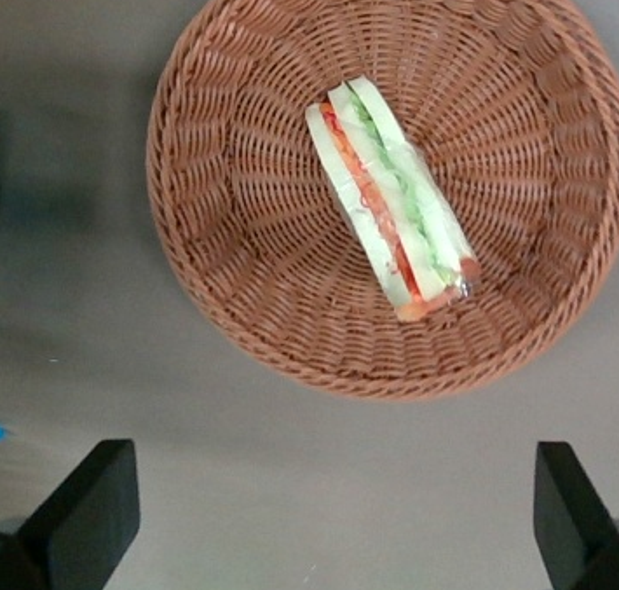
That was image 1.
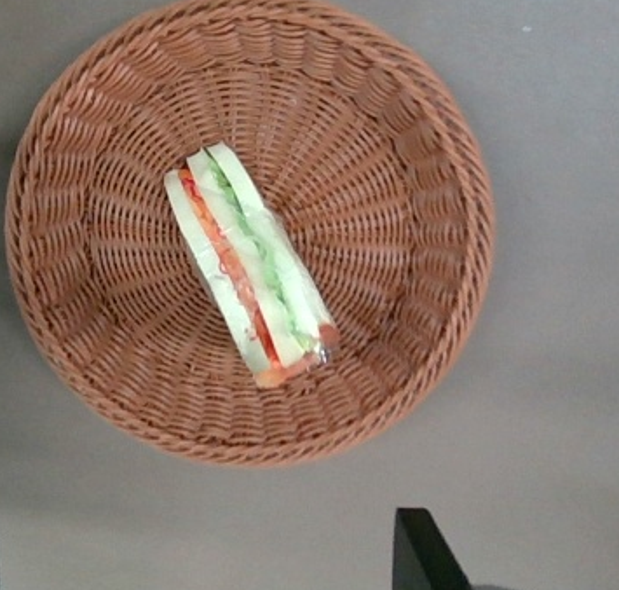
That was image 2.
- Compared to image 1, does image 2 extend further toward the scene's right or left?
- Right.
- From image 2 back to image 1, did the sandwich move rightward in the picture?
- Yes.
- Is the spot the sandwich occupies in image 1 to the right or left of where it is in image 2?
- Right.
